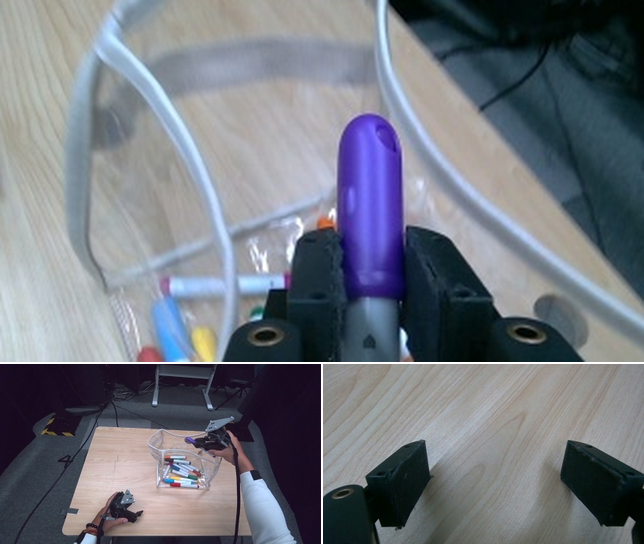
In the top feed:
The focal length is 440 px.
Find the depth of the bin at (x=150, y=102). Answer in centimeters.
Roughly 15.0 cm.
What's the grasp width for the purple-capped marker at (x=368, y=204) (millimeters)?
About 16 mm, judging by the image.
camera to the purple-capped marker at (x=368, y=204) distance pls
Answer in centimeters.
The camera is 10.3 cm from the purple-capped marker at (x=368, y=204).
